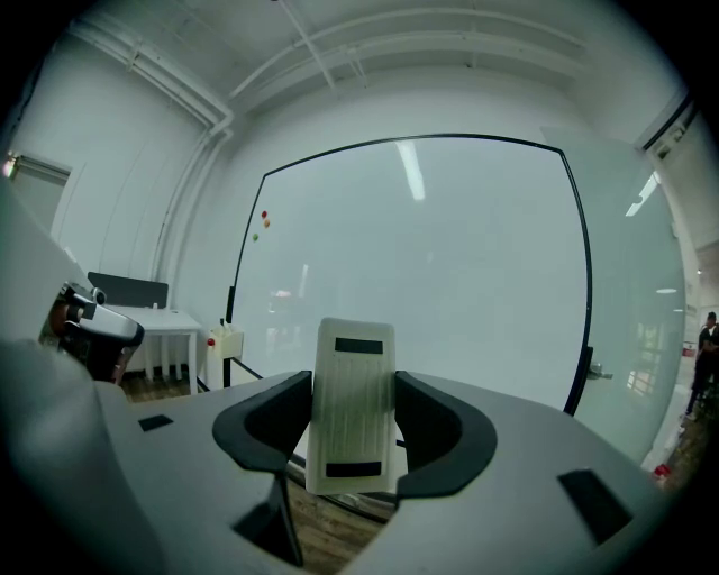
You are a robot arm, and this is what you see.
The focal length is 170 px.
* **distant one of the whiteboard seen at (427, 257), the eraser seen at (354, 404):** The whiteboard.
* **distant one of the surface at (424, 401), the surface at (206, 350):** The surface at (206, 350).
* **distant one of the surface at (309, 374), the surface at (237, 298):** The surface at (237, 298).
